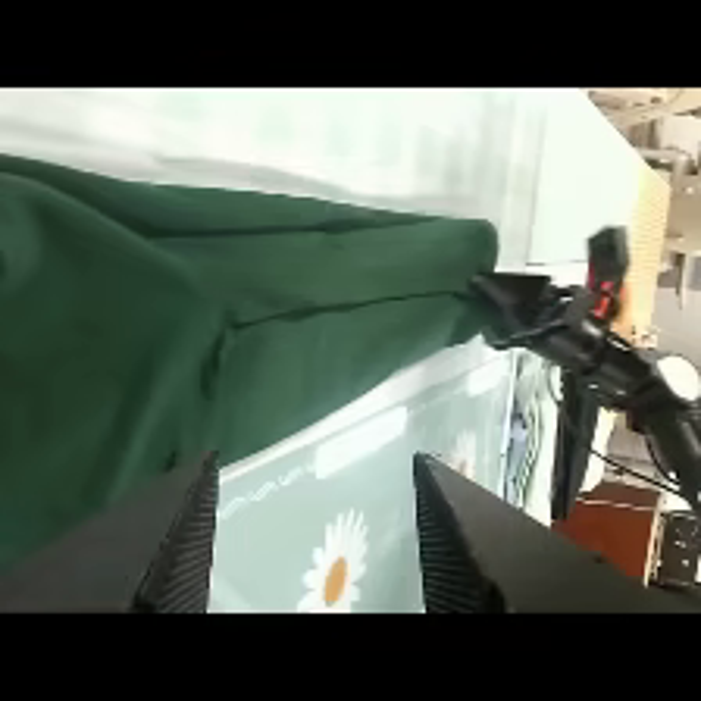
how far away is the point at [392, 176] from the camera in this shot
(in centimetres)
Depth: 54.8 cm.
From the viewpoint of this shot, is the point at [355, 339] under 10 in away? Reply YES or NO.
NO
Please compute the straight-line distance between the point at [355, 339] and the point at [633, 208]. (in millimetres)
Best guess: 1245 mm.
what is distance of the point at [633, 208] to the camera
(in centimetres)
Around 154.1 cm.
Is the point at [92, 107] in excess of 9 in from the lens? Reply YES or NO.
YES
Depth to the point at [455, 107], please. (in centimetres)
63.2 cm.
